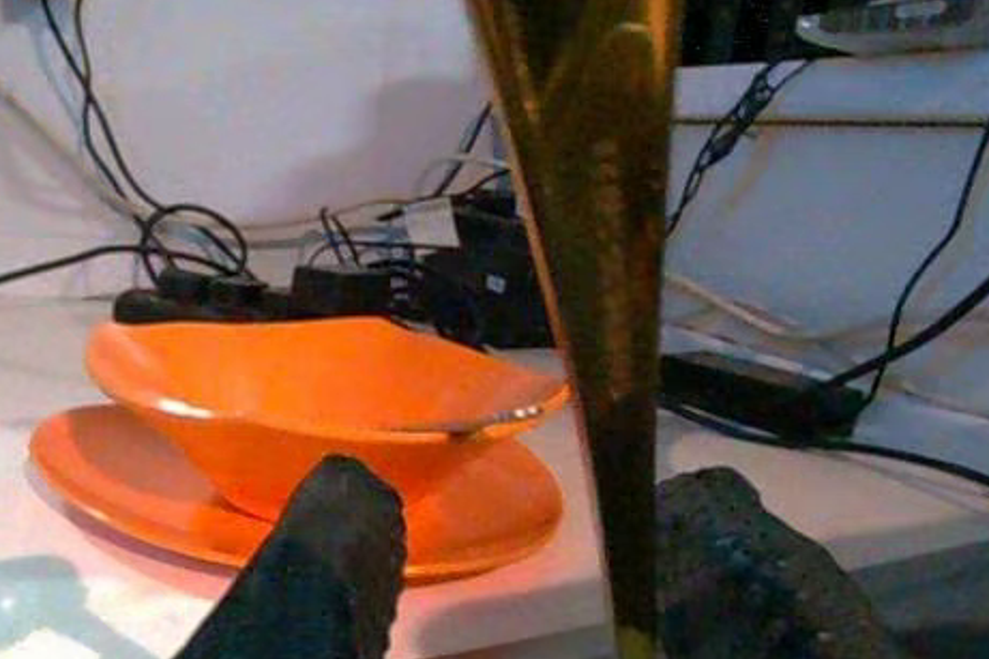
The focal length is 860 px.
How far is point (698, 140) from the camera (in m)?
0.643
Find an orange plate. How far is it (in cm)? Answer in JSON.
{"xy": [498, 507], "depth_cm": 35.8}
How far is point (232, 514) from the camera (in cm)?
34.2
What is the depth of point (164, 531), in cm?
31.8
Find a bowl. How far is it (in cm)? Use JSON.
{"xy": [299, 396], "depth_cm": 42.4}
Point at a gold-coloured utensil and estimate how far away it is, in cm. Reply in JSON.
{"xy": [571, 95], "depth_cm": 5.8}
